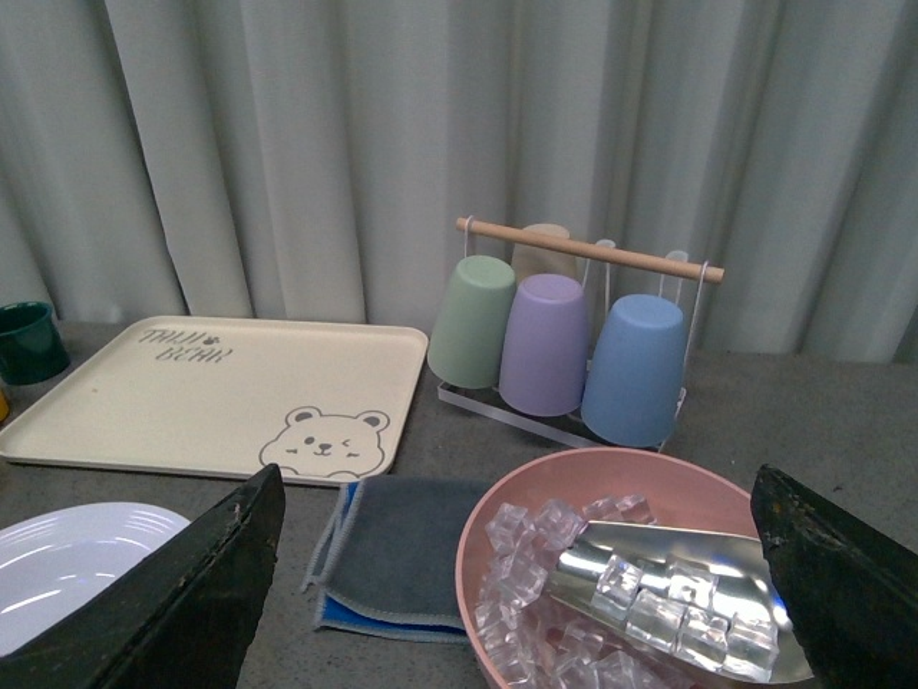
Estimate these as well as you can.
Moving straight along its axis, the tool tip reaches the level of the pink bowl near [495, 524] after 0.177 meters.
